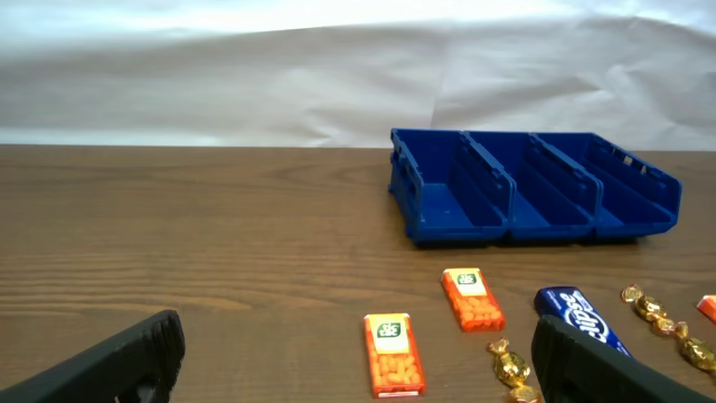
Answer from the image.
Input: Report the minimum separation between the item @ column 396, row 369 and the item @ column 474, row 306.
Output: 0.045 m.
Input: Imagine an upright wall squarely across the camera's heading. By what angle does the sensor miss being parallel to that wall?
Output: 32°.
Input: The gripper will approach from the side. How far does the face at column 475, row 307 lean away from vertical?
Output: 85°.
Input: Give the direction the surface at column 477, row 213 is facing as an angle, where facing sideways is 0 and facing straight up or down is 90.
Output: 3°.
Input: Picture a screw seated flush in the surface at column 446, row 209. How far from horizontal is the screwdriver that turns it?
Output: 89°.
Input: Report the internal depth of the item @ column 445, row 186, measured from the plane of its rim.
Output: 0.079 m.
